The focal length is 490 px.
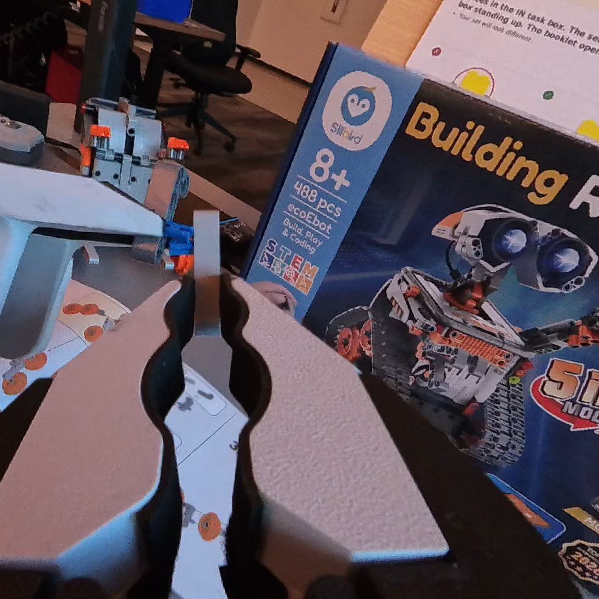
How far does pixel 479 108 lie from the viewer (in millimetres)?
294

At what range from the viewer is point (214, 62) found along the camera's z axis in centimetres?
305.6

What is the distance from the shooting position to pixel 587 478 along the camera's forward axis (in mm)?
319

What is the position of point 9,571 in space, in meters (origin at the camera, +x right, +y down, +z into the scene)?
(-0.037, 0.035, 0.055)

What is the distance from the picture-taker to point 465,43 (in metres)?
0.408

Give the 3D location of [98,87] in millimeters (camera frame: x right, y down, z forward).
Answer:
(-271, -279, 622)

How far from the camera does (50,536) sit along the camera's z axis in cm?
6.0

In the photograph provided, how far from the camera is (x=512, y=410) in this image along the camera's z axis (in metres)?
0.327

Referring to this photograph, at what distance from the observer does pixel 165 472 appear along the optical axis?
0.072m

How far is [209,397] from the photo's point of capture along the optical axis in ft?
1.082

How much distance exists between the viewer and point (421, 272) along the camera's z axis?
0.330 m

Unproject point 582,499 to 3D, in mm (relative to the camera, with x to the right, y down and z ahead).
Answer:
(163, 121, 323)
